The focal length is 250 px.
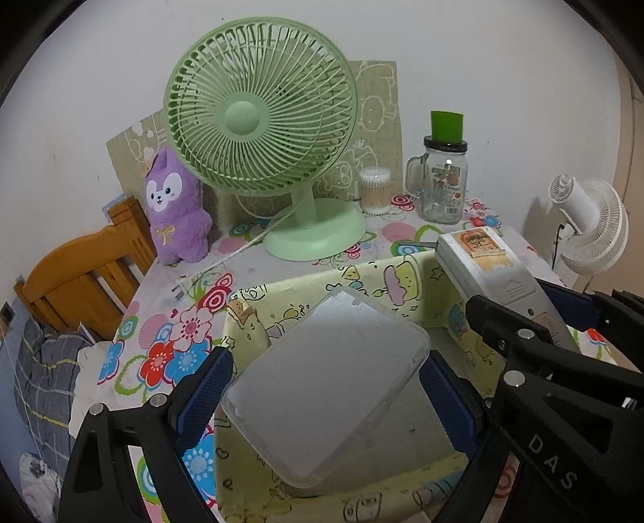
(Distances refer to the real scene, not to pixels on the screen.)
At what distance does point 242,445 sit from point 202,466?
0.12 metres

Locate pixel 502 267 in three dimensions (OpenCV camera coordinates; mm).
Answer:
(101, -8, 114)

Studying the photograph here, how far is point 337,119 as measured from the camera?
20.8 centimetres

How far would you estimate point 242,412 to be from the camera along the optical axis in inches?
3.45

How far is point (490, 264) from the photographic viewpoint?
0.380 ft

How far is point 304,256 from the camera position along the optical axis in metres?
0.36

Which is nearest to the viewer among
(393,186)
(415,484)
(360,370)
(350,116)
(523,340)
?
(523,340)

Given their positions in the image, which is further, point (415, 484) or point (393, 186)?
point (393, 186)

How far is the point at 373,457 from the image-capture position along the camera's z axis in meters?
0.15

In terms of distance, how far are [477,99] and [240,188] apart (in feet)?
1.68

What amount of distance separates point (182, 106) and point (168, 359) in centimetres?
29.4

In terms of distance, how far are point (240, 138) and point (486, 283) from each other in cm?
23.6

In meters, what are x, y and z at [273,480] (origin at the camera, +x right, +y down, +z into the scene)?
(-0.032, 0.127, 0.118)

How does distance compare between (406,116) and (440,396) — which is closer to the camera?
(440,396)

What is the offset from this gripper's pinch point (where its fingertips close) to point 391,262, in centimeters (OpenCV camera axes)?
(4.9, -4.8, 4.7)

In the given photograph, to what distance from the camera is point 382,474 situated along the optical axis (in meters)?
0.14

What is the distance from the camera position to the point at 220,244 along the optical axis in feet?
1.42

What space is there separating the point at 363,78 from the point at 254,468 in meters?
0.53

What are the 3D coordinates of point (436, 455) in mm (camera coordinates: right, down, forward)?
(87, 135, 142)

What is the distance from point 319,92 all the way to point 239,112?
7.6cm

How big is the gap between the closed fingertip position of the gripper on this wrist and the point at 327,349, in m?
0.03

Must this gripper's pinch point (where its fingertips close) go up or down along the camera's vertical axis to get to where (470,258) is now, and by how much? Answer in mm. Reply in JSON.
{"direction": "up", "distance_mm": 48}

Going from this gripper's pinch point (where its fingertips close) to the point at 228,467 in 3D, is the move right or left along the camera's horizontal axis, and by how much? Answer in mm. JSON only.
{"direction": "left", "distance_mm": 46}

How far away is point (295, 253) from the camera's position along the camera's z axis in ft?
1.18

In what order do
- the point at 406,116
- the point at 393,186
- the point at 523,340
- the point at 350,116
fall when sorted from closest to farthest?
the point at 523,340, the point at 350,116, the point at 406,116, the point at 393,186

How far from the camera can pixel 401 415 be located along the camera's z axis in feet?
0.57

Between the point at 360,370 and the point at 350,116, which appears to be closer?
the point at 360,370
